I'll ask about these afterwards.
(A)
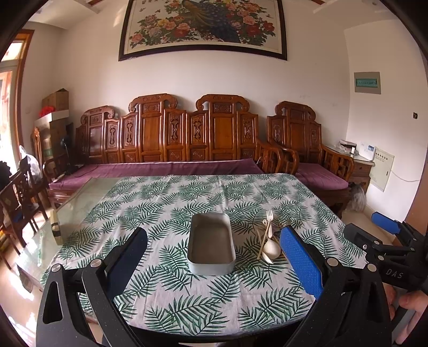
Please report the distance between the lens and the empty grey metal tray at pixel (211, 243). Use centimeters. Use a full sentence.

In camera coordinates, the empty grey metal tray at pixel (211, 243) has a depth of 48.6 cm.

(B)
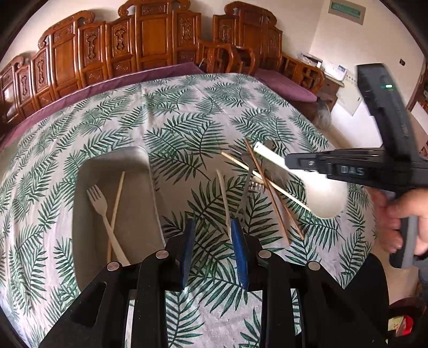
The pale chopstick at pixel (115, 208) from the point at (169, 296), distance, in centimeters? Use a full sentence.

Measured in 3D, the distance from the pale chopstick at pixel (115, 208) to the point at (169, 296) is 15.0 cm.

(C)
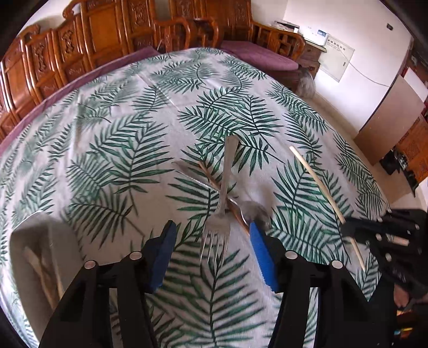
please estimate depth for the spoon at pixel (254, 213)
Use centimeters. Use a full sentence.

Seen from the camera, the spoon at pixel (254, 213) lies at a depth of 18.3 cm.

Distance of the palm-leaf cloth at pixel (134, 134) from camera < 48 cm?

Yes

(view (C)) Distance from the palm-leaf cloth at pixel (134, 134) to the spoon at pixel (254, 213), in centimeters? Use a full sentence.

The distance separating the spoon at pixel (254, 213) and the palm-leaf cloth at pixel (134, 134) is roughly 20.7 cm.

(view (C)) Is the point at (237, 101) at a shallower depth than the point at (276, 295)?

No

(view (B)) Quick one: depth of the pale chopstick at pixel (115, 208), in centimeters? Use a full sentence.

From the lens, the pale chopstick at pixel (115, 208) is about 21.9 cm away.

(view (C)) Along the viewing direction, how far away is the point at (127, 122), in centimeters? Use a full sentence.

Relative to the camera, the point at (127, 122) sits at a depth of 24.0 cm.

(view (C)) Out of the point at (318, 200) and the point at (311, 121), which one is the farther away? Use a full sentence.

Comparing how far the point at (318, 200) and the point at (311, 121) are from the camera, the farther is the point at (311, 121).

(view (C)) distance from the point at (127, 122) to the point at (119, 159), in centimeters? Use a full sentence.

A straight line from the point at (127, 122) to the point at (119, 159) would be 8.0 cm long.

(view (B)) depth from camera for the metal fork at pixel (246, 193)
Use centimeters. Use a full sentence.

The range from the camera to the metal fork at pixel (246, 193) is 26.9 cm.

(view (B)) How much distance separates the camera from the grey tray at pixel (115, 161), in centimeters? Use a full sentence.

The camera is separated from the grey tray at pixel (115, 161) by 23.2 cm.

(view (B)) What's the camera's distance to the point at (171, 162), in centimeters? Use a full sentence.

The distance from the camera to the point at (171, 162) comes out to 29.0 cm.

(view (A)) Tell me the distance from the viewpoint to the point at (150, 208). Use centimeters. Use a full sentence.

Seen from the camera, the point at (150, 208) lies at a depth of 64.1 cm.

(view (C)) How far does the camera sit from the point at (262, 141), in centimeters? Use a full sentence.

The depth at the point at (262, 141) is 23.9 cm.

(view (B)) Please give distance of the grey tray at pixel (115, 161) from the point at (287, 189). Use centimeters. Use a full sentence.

A straight line from the grey tray at pixel (115, 161) to the point at (287, 189) would be 30.5 cm long.

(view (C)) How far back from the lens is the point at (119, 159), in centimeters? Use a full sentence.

Measured from the camera, the point at (119, 159) is 20.3 cm away.

